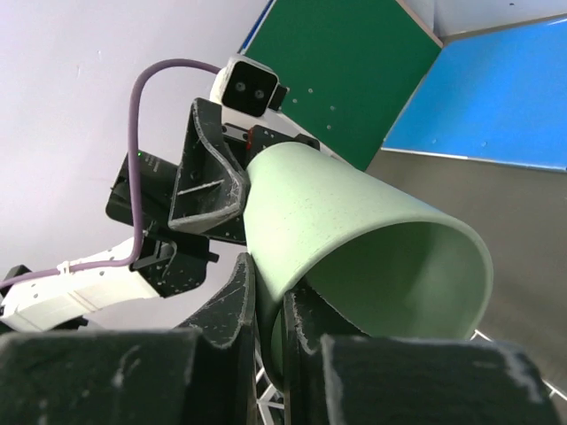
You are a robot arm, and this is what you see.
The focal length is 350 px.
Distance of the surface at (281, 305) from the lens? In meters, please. Approximately 0.098 m
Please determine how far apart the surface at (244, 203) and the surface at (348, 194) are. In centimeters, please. Approximately 7.4 cm
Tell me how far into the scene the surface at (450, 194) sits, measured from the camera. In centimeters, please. Approximately 51.0 cm
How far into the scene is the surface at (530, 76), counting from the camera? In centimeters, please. Approximately 47.9 cm
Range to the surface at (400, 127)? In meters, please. Approximately 0.649 m
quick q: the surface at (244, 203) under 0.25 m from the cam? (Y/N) Y
